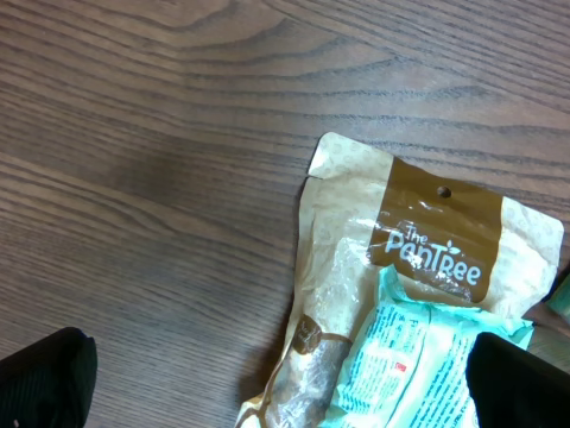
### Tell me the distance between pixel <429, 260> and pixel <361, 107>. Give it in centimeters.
9.3 centimeters.

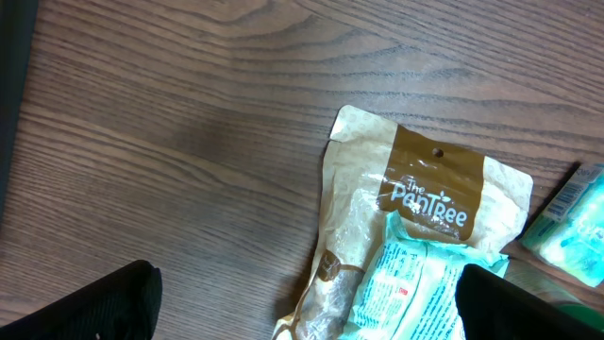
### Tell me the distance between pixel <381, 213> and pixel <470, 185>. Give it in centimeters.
6.6 centimeters.

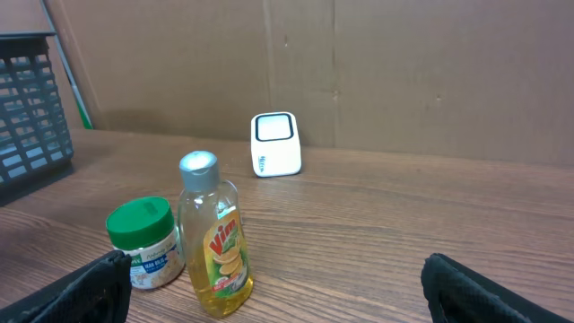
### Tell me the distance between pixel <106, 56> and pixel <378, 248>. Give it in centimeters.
88.3 centimeters.

